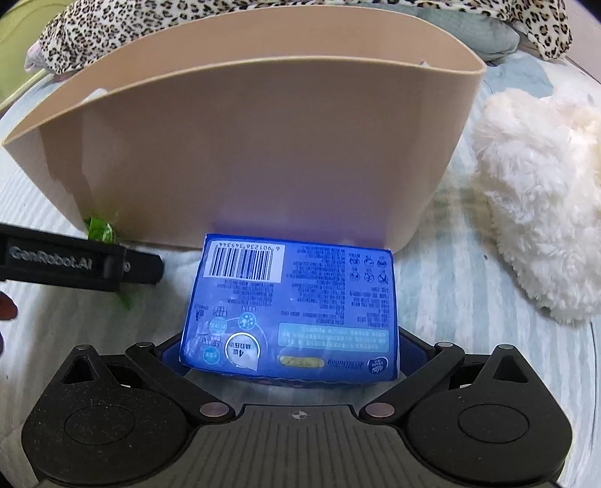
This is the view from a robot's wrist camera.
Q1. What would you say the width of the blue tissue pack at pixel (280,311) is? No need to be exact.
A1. Roughly 60 millimetres

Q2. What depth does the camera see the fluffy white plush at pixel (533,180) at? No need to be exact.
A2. Roughly 101 millimetres

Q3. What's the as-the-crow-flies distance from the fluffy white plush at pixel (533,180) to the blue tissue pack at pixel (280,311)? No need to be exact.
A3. Roughly 140 millimetres

